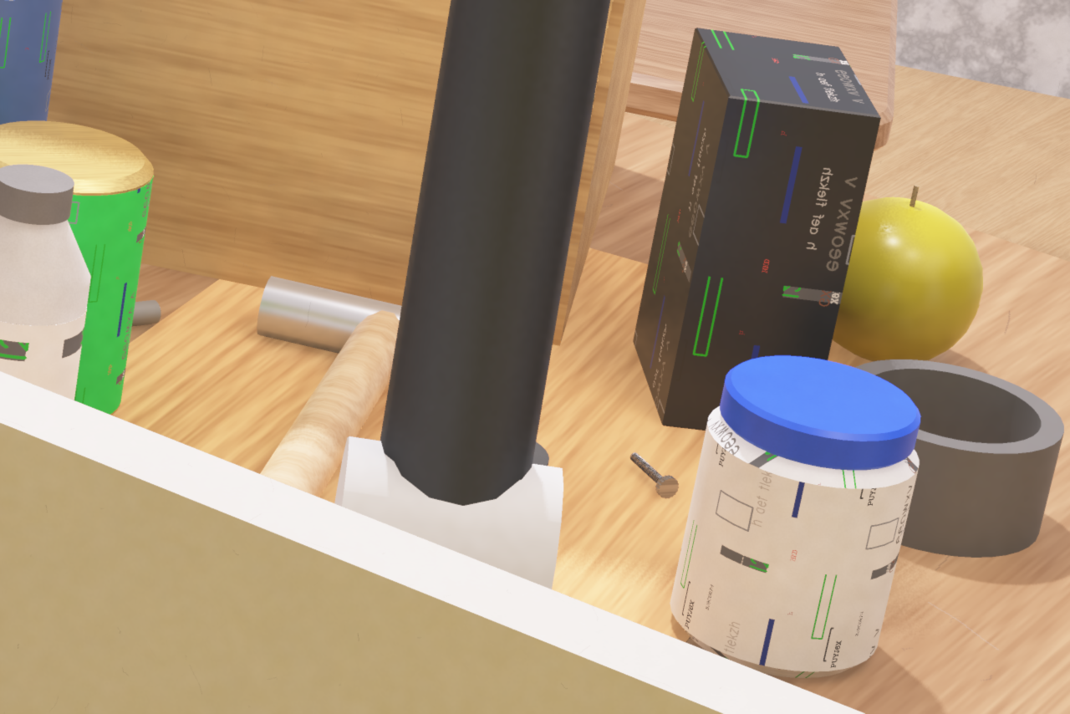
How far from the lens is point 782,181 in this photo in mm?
1588

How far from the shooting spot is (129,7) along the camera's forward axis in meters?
1.66

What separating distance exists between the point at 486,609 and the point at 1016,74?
3.78 metres

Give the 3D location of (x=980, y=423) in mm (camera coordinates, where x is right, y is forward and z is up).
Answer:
(193, 1618, -29)

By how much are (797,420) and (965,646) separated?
146 millimetres

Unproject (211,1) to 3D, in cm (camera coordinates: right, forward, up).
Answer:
(-14.4, 165.1, 15.8)

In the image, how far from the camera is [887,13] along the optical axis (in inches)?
113.73

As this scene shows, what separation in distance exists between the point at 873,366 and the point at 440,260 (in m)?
0.60

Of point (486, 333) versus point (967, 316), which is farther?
point (967, 316)

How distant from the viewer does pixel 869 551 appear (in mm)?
1402

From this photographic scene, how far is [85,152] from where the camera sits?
1.50 meters

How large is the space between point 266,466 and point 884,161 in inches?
103.98

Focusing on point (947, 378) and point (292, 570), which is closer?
point (292, 570)

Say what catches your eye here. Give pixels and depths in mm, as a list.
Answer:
- box (752, 216): 1593 mm

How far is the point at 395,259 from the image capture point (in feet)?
5.53

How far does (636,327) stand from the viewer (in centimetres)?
170.9

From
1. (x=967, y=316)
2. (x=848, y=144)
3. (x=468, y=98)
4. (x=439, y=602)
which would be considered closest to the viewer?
(x=439, y=602)

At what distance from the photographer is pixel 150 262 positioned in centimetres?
169.9
